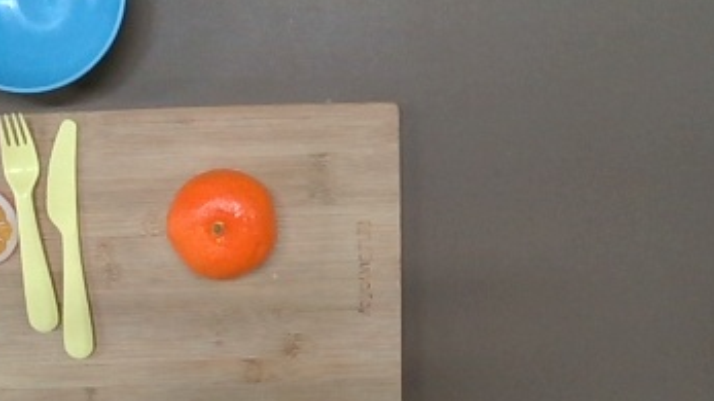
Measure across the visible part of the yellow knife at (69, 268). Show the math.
True size ≈ 16.4 cm
Endpoints: (58, 131), (77, 356)
Size in pixels = √((77 − 58)² + (356 − 131)²) = 226 px
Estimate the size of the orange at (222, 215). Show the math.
True size ≈ 7.3 cm
Endpoints: (222, 169), (222, 278)
Size in pixels = 278 − 169 = 109 px
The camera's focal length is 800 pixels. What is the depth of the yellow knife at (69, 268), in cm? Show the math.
Distance from the camera = focal length × true size / size in pixels = 800 × 16.4 / 226 = 58.1 cm
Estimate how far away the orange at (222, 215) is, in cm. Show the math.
Distance from the camera = focal length × true size / size in pixels = 800 × 7.3 / 109 = 53.6 cm
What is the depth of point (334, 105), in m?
0.56
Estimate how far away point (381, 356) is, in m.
0.59
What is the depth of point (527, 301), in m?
0.59
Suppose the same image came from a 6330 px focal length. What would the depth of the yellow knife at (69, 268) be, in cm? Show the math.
Distance from the camera = focal length × true size / size in pixels = 6330 × 16.4 / 226 = 459.3 cm
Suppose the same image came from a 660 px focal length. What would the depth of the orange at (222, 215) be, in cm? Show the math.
Distance from the camera = focal length × true size / size in pixels = 660 × 7.3 / 109 = 44.2 cm
